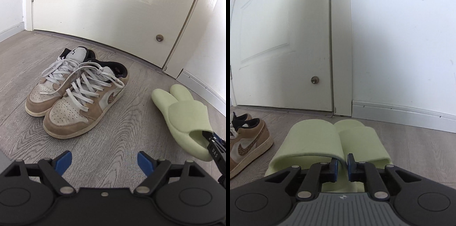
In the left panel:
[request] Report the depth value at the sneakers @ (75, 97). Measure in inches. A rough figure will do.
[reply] 10 in
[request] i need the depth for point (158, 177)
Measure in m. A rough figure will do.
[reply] 0.07 m
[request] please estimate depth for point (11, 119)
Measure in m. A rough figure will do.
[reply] 0.25 m
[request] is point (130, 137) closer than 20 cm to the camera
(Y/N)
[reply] N
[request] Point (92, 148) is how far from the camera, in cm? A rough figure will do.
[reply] 26 cm
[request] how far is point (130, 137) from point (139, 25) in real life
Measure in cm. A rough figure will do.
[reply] 42 cm
